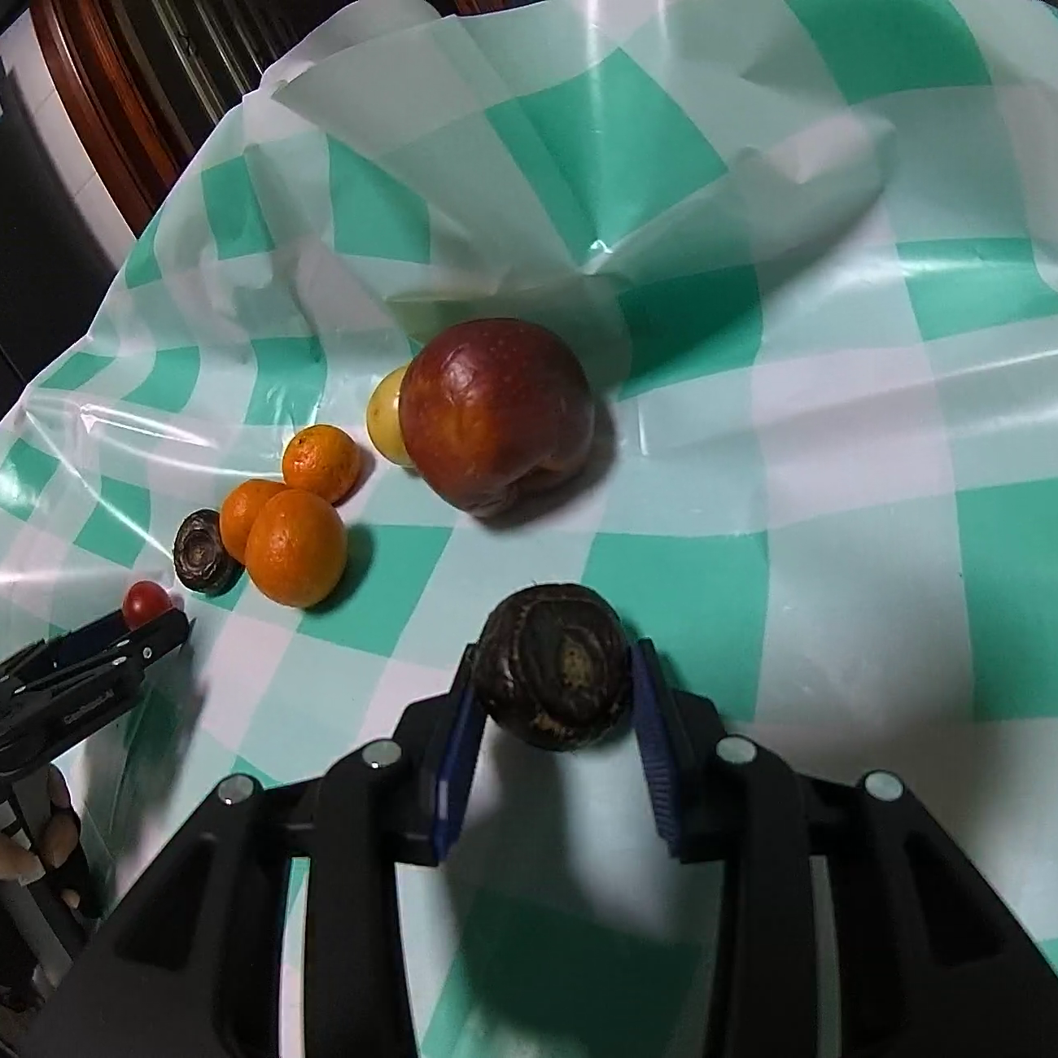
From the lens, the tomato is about 19.0 centimetres away.
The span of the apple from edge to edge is 6.2 centimetres.
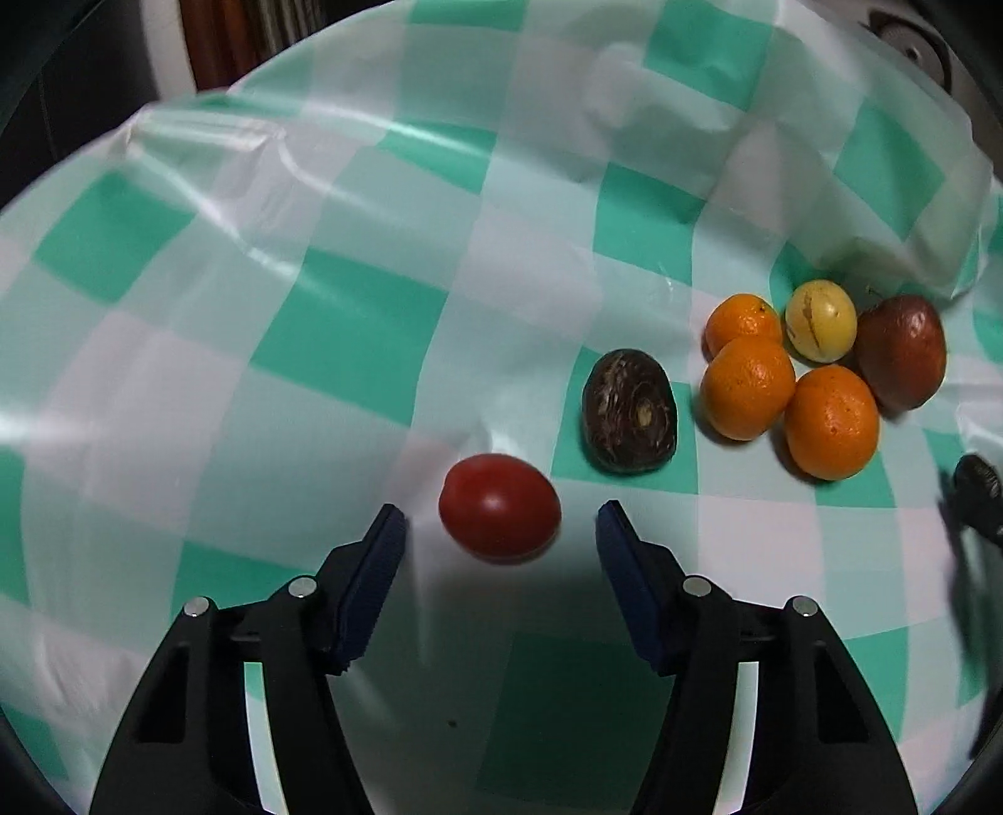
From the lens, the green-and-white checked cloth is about 11.2 centimetres away.
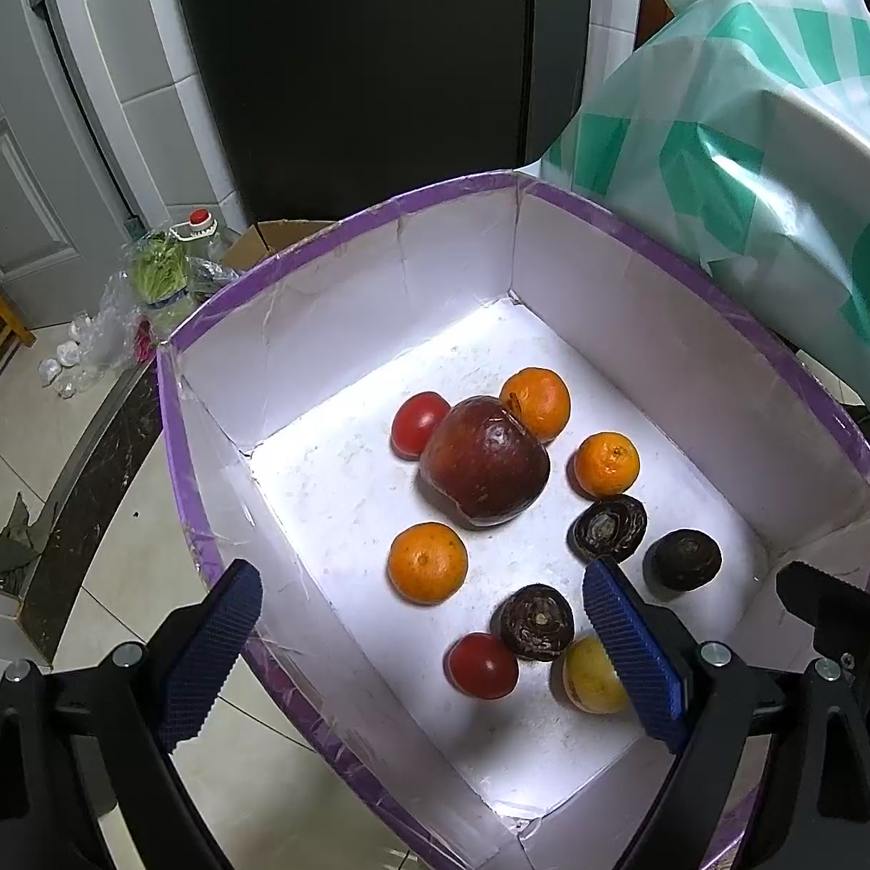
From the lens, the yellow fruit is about 16.3 centimetres away.
